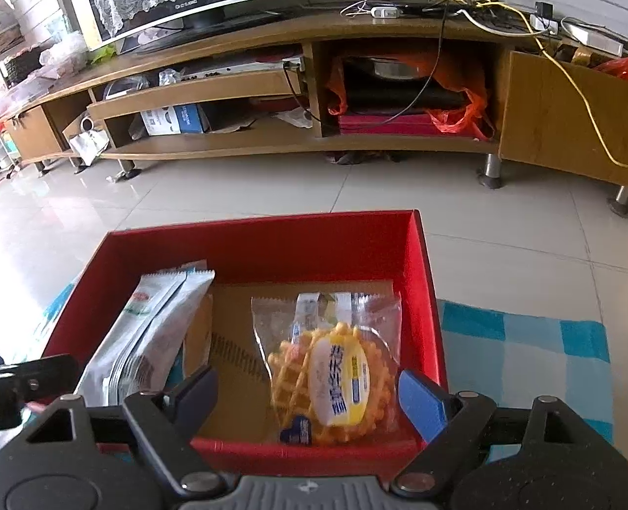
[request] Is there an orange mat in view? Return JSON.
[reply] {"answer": false}
[request] Locate the waffle packet and estimate the distance from the camera (cm). Return JSON.
[reply] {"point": [334, 375], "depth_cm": 21.4}
